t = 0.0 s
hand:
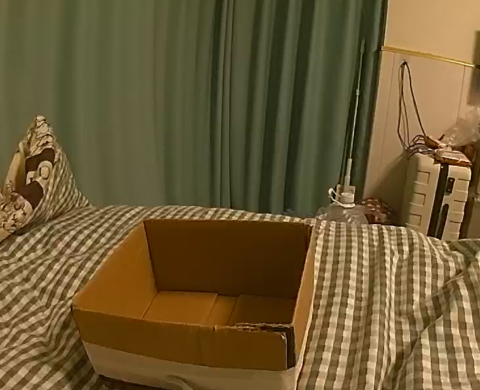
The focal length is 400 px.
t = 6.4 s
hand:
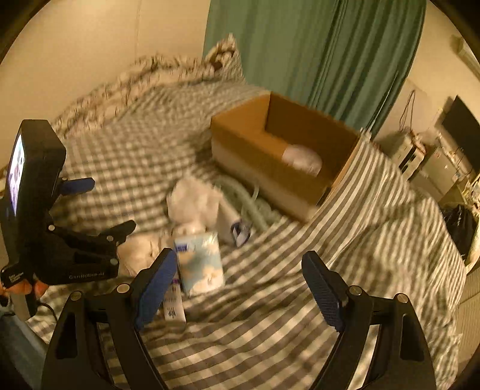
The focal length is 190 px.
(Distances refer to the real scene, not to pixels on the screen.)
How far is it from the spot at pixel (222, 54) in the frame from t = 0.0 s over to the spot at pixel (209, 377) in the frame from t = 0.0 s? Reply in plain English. The real-world distance between the spot at pixel (222, 54) in the frame from t = 0.0 s and the spot at pixel (209, 377) in the frame from t = 0.0 s is approximately 2.19 m.
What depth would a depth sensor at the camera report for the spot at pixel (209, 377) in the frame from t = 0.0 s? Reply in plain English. Judging by eye, the spot at pixel (209, 377) in the frame from t = 0.0 s is 0.34 m from the camera.
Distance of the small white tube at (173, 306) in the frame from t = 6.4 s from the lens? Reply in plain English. The depth of the small white tube at (173, 306) in the frame from t = 6.4 s is 0.17 m.
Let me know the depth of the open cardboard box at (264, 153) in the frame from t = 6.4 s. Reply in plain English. The open cardboard box at (264, 153) in the frame from t = 6.4 s lies at roughly 0.25 m from the camera.
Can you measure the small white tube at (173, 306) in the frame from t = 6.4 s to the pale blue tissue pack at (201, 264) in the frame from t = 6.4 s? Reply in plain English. The estimated distance from the pale blue tissue pack at (201, 264) in the frame from t = 6.4 s to the small white tube at (173, 306) in the frame from t = 6.4 s is 0.06 m.
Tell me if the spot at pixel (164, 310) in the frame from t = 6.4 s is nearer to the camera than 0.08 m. no
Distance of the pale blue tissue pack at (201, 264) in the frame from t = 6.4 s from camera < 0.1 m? no
